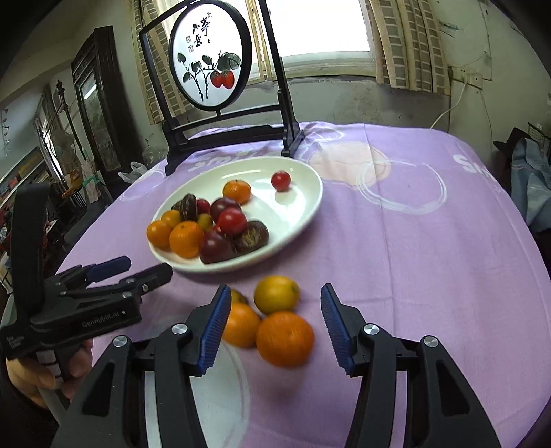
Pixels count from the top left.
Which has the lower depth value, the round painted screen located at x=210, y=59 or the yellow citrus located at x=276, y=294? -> the yellow citrus
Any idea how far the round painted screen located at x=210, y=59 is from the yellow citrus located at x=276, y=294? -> 479 mm
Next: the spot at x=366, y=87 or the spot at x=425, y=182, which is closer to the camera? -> the spot at x=425, y=182
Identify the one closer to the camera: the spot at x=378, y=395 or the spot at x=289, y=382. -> the spot at x=378, y=395
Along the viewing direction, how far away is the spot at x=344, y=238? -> 235 mm
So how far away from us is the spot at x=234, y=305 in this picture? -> 167 mm
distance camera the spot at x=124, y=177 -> 1055 mm
